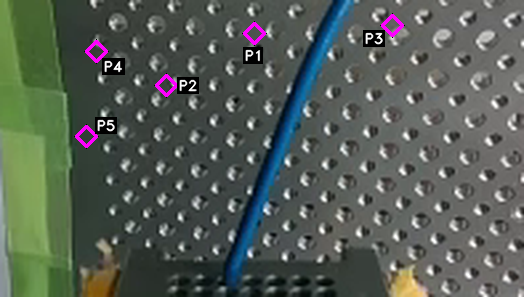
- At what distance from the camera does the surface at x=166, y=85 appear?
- The surface at x=166, y=85 lies at roughly 41.4cm from the camera.
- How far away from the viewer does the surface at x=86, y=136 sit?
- Measured from the camera, the surface at x=86, y=136 is 43.4cm away.
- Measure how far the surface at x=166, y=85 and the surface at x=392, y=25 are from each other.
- The direct distance between the surface at x=166, y=85 and the surface at x=392, y=25 works out to 11.8cm.
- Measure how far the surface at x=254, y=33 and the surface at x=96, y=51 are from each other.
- The straight-line distance between the surface at x=254, y=33 and the surface at x=96, y=51 is 8.3cm.
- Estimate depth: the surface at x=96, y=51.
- From where the picture was taken, the surface at x=96, y=51 is about 41.2cm away.
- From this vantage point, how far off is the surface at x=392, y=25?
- The distance from the camera to the surface at x=392, y=25 is 38.5cm.
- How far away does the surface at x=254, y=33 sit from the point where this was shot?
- The surface at x=254, y=33 sits 39.6cm from the camera.
